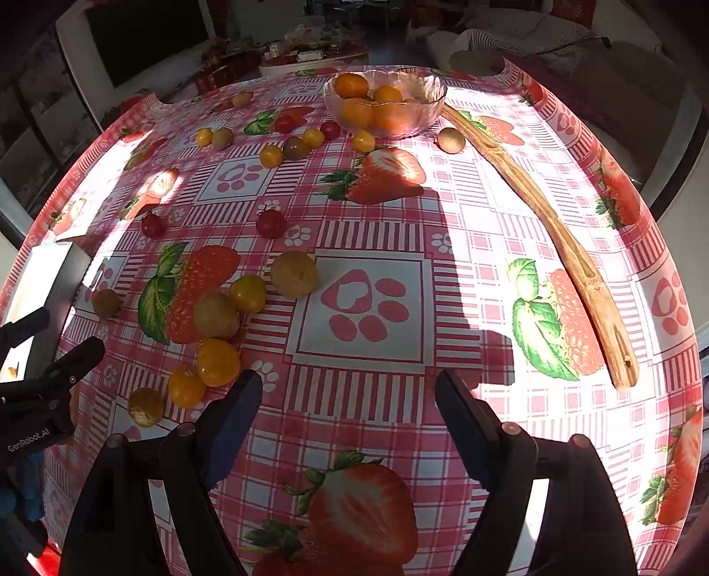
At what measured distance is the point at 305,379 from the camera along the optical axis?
0.430 ft

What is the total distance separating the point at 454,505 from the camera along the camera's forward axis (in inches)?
3.72

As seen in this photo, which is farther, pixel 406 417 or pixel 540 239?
pixel 540 239

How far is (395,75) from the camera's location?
0.227m

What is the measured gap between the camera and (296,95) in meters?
0.310

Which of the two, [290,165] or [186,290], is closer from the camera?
[186,290]

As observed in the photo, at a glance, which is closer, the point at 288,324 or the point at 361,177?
the point at 288,324

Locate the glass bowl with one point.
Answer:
[426, 91]

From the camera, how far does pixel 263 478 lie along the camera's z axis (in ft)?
0.355

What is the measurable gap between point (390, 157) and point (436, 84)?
11.7 centimetres

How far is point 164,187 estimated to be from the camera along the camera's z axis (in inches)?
9.12

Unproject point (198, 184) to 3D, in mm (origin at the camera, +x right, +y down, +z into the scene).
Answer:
(-147, -117, 222)

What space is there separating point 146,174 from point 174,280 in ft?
0.751

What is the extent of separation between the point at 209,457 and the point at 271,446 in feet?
0.203

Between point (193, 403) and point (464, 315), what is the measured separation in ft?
0.495

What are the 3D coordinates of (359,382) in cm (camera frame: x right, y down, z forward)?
(0.6, 3.8, 12.8)

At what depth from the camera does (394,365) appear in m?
0.130

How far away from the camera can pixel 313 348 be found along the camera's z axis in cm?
13.8
